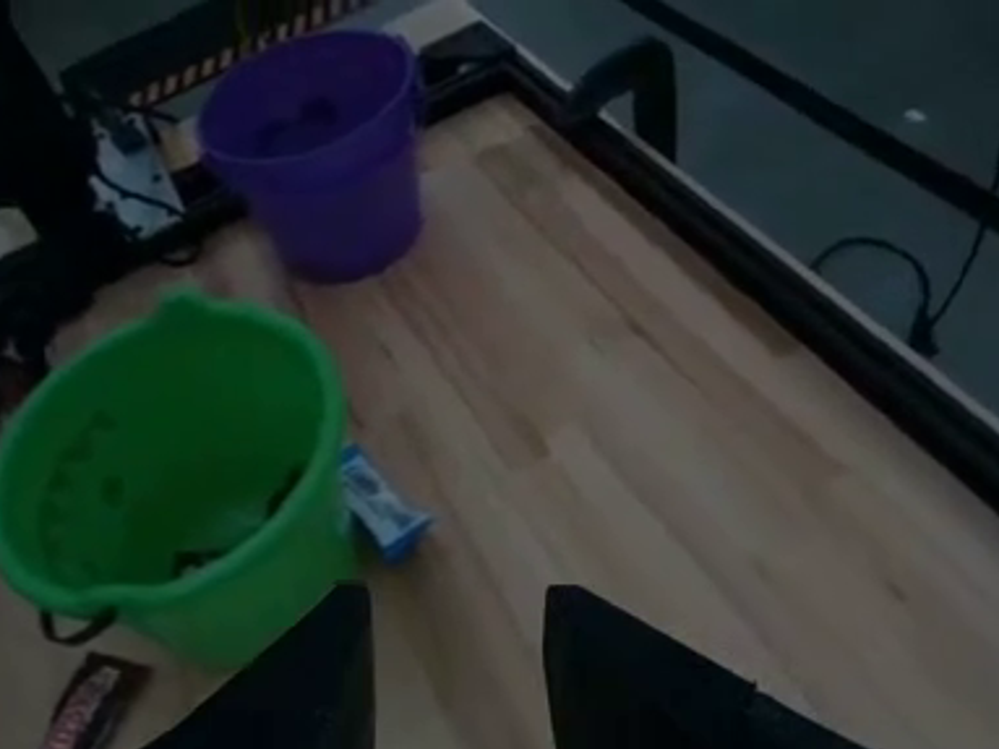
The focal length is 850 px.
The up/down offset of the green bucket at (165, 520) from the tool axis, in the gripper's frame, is 13.1cm down.
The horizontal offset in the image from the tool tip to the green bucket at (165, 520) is 13.1cm to the left.
